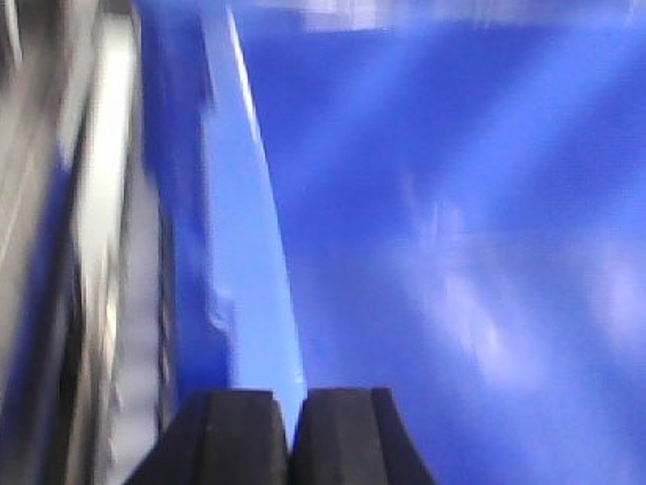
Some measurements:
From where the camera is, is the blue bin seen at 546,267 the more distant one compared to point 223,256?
Yep

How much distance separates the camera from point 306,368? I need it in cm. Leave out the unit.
42.3

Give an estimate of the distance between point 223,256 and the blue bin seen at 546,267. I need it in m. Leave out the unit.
0.335

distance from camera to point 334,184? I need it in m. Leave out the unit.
0.475

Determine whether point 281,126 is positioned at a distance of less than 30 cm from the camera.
Nope

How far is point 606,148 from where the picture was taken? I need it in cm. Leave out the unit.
49.0

